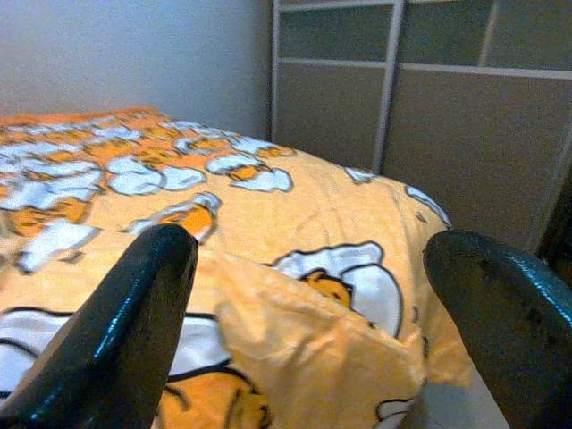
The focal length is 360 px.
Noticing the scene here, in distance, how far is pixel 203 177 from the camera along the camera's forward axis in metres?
0.742

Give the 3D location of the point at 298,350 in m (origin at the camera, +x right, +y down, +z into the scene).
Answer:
(0.015, 0.147, 0.389)

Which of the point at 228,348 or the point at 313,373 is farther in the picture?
the point at 313,373

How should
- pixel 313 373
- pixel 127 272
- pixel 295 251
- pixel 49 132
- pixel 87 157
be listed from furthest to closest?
pixel 49 132 > pixel 87 157 > pixel 295 251 > pixel 313 373 > pixel 127 272

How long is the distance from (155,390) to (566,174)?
1342 millimetres

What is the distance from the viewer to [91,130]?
1.111m

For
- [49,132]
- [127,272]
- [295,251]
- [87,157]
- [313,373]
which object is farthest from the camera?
[49,132]

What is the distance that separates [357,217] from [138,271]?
0.557 meters

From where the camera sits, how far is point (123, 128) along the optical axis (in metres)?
1.139

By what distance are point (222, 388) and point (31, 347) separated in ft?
0.565

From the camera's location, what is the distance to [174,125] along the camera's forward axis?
117.9cm

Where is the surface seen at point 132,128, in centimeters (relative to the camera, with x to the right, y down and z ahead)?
(-47.4, -26.6, 113.8)

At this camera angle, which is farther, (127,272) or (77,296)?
(77,296)

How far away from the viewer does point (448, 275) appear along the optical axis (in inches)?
3.61

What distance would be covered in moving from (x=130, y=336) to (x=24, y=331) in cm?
34.7

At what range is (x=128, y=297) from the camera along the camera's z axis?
6.5 centimetres

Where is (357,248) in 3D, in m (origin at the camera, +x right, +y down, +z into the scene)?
(0.110, 0.053, 0.547)

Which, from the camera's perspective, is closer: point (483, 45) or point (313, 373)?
point (313, 373)

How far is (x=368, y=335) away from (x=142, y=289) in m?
0.399

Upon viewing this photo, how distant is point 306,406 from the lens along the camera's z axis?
41.2 cm

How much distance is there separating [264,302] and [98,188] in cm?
47.6

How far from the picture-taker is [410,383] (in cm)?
45.4

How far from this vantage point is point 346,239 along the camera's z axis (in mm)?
556
